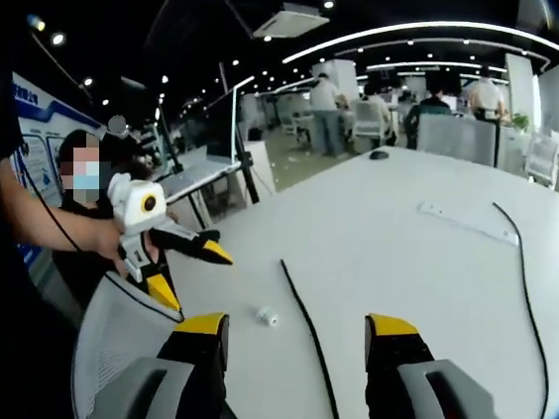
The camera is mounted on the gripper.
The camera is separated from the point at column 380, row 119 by 96 inches.
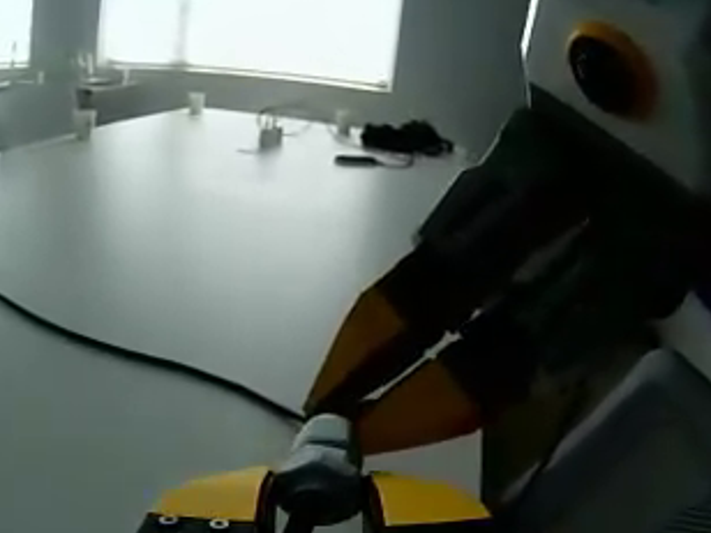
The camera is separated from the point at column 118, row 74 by 103 inches.
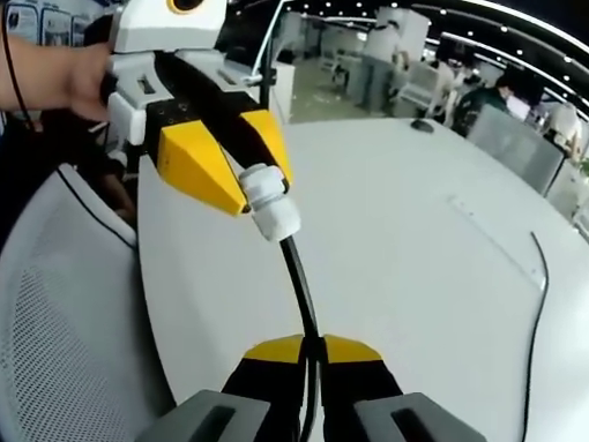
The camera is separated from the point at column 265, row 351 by 3 inches.
